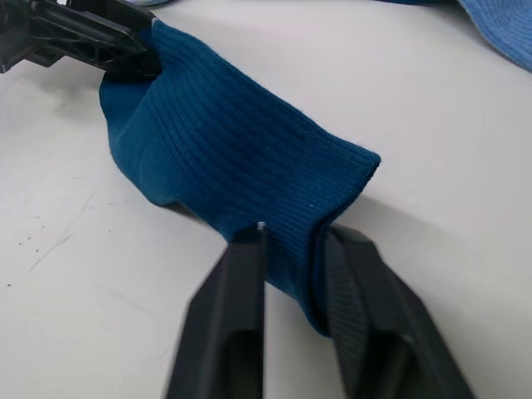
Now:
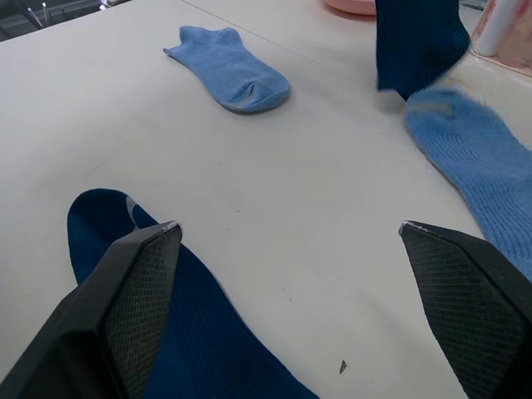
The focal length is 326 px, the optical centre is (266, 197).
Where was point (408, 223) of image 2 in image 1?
on the gripper
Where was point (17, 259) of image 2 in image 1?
out of view
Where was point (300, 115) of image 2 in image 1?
out of view
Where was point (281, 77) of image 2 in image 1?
out of view
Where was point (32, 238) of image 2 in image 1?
out of view
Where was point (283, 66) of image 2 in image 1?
out of view
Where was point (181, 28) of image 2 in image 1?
out of view
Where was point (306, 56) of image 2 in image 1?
out of view
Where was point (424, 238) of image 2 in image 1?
on the gripper
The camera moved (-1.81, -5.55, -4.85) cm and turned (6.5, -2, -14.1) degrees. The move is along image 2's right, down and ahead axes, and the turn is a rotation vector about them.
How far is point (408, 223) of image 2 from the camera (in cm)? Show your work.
Same point in image 1: it moves with the camera, so can't triangulate
Depth: about 10.1 cm
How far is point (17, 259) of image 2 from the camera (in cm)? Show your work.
Same point in image 1: out of view, so can't triangulate
Depth: about 22.4 cm
